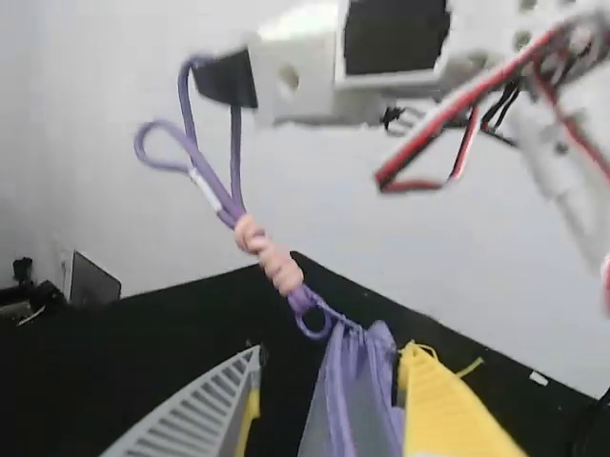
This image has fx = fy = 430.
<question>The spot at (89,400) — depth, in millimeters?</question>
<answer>The depth is 390 millimeters.</answer>
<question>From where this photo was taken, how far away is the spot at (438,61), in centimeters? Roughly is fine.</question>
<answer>14 centimeters, roughly.</answer>
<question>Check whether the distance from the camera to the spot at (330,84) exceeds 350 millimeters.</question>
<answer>no</answer>
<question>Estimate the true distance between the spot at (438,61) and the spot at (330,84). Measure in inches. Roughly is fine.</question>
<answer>Just about 2 inches.</answer>
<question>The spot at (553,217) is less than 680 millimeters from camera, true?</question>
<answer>yes</answer>
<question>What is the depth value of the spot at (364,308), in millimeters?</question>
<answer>Around 614 millimeters.</answer>
